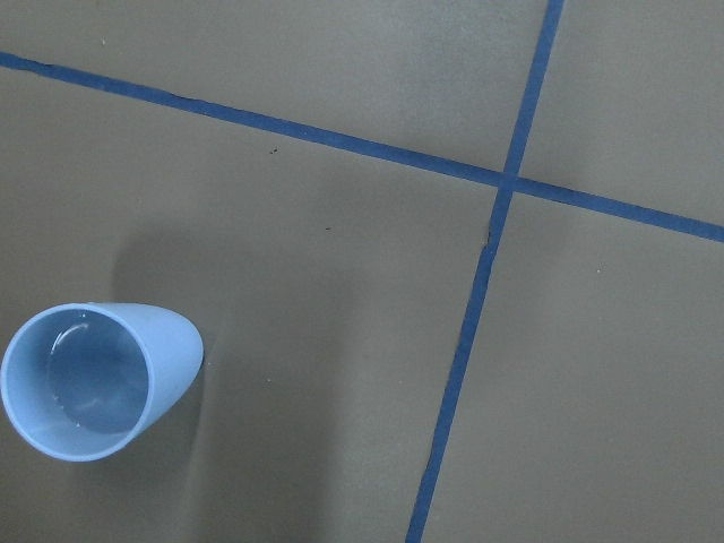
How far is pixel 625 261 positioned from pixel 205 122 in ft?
0.981

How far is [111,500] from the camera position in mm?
367

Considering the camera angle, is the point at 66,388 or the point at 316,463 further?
the point at 316,463

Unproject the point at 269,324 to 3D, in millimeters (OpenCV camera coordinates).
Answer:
(-64, 38, 360)

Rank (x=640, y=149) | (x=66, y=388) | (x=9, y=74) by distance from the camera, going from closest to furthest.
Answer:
(x=66, y=388) → (x=640, y=149) → (x=9, y=74)

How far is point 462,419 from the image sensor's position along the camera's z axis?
35.4cm

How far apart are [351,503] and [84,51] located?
36.5cm

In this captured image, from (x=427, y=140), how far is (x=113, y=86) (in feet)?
0.726

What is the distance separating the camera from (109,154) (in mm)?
365

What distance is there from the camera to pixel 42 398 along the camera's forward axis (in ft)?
0.936

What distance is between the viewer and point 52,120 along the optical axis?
0.367m

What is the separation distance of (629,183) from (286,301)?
243 mm

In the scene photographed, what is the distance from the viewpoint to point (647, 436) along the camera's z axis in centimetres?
34.7

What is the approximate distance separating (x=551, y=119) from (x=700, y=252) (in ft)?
0.433

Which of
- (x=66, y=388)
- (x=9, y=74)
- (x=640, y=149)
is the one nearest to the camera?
(x=66, y=388)

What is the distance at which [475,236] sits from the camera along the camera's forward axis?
1.156 ft

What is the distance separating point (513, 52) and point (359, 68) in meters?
0.103

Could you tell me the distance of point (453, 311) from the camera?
0.354m

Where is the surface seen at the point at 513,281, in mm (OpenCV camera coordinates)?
(100, 8, 351)

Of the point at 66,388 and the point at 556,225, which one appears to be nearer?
the point at 66,388

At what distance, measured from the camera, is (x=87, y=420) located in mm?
300

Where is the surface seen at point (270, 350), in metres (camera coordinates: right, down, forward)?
(-0.064, 0.055, 0.361)
